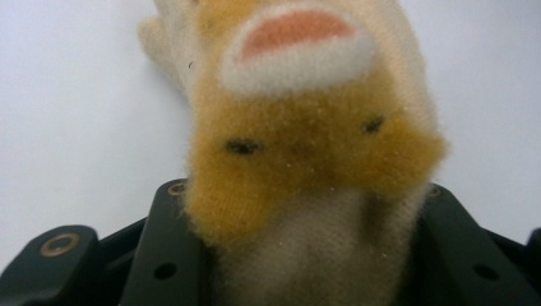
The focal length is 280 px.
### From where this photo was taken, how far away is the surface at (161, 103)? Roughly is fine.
roughly 13 cm

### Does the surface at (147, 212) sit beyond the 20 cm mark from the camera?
no

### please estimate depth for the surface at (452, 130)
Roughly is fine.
roughly 13 cm

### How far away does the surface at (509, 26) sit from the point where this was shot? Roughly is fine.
roughly 14 cm

